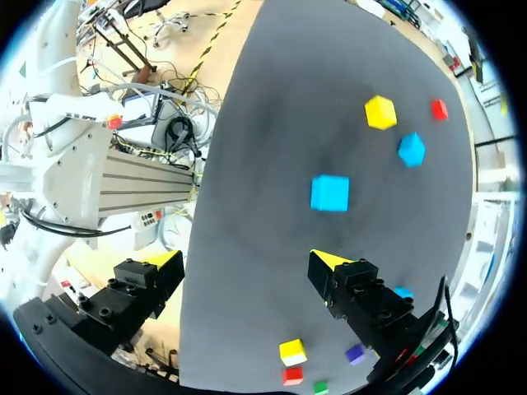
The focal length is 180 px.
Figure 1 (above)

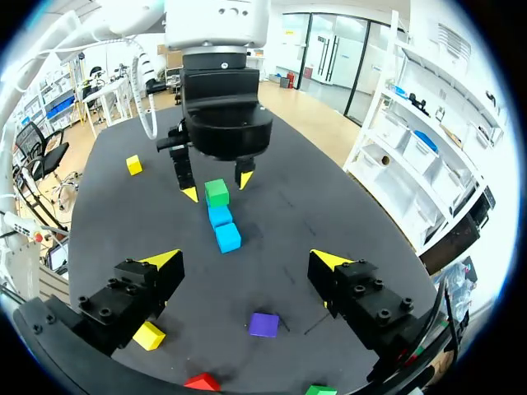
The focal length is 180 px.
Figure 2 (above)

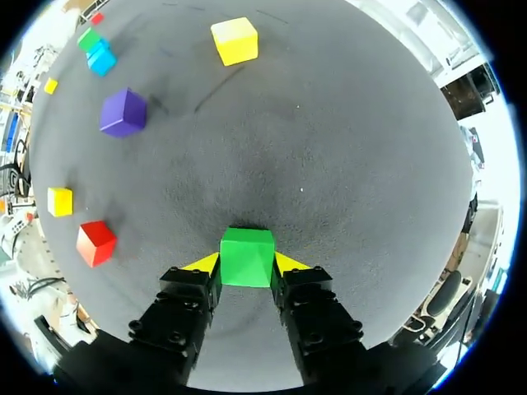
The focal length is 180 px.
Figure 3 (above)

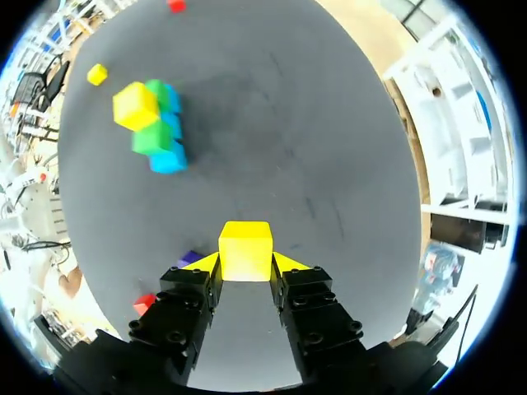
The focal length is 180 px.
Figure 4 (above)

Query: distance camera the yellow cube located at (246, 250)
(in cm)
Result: The depth is 9.4 cm.
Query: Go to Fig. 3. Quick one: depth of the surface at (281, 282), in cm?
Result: Roughly 7.5 cm.
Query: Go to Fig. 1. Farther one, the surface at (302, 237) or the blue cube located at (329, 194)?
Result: The surface at (302, 237) is further.
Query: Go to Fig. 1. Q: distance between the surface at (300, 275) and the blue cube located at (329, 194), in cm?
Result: Around 9.8 cm, point to point.
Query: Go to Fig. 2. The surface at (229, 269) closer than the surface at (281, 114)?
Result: yes
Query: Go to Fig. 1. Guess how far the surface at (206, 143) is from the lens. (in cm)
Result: Its depth is about 85.7 cm.
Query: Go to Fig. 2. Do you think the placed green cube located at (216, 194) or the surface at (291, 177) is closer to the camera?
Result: The placed green cube located at (216, 194) is closer.
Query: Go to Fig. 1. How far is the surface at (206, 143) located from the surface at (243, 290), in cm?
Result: roughly 80.6 cm
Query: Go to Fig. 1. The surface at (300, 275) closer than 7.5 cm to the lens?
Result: no
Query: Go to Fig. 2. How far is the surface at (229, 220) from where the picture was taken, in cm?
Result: I'd say 25.9 cm.
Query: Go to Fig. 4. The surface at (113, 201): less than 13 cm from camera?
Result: no
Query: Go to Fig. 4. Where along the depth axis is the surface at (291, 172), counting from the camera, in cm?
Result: That's 19.7 cm.
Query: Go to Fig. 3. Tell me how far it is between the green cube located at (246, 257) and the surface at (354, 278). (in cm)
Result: Approximately 10.6 cm.
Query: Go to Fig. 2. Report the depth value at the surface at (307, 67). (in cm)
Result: Roughly 317.2 cm.
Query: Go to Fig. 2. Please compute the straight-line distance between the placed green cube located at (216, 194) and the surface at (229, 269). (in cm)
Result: Roughly 11.3 cm in a straight line.
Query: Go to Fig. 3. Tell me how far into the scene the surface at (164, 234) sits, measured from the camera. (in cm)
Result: 12.4 cm from the camera.
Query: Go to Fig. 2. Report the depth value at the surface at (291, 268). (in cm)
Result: It's roughly 24.1 cm from the lens.
